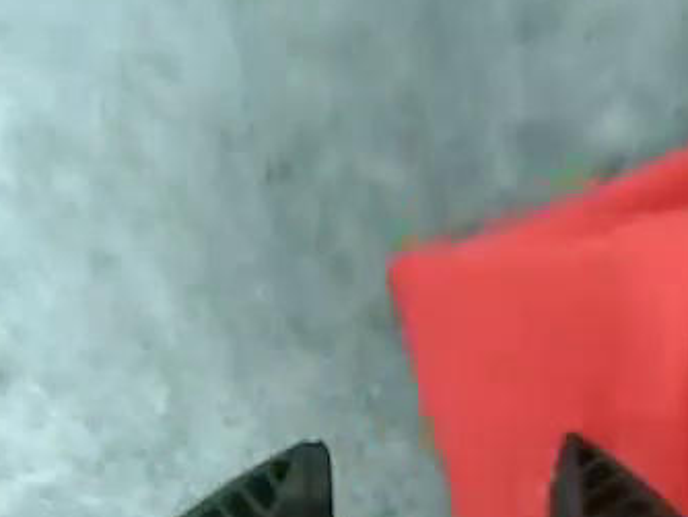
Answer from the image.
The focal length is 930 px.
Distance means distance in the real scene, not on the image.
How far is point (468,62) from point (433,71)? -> 0.6 cm
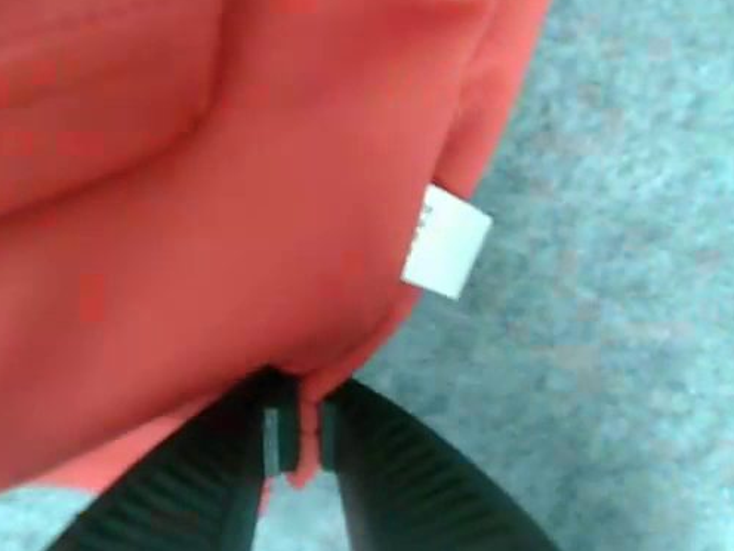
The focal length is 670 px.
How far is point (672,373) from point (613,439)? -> 1.9 cm
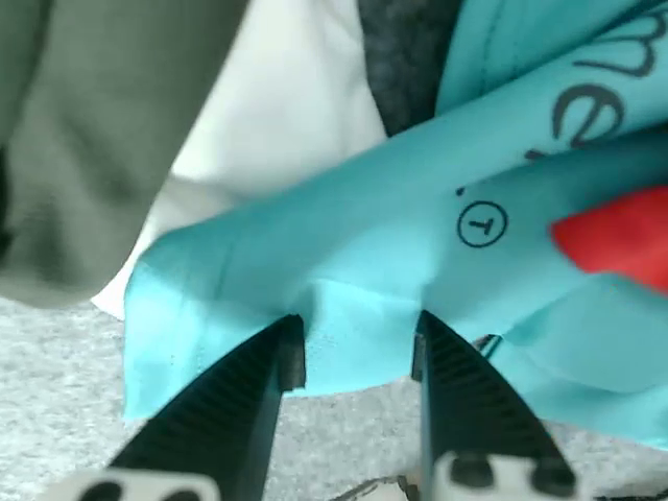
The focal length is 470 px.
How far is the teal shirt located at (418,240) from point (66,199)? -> 9.2 cm
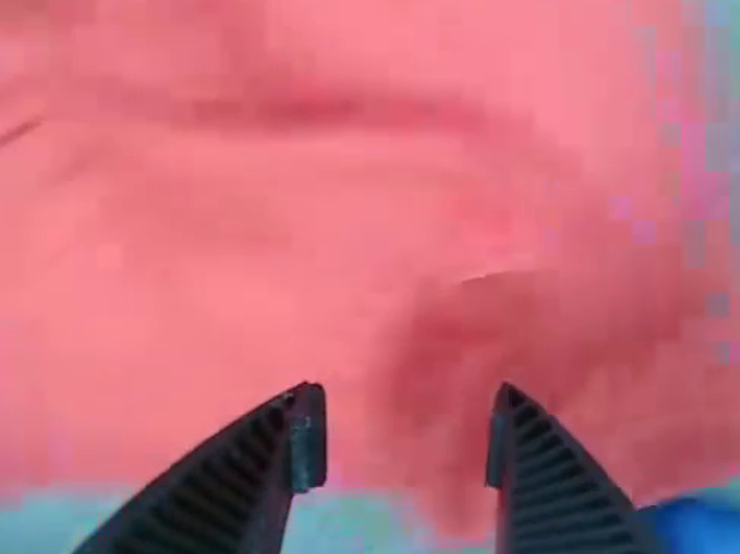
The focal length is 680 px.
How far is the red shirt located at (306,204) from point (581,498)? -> 9.6 cm
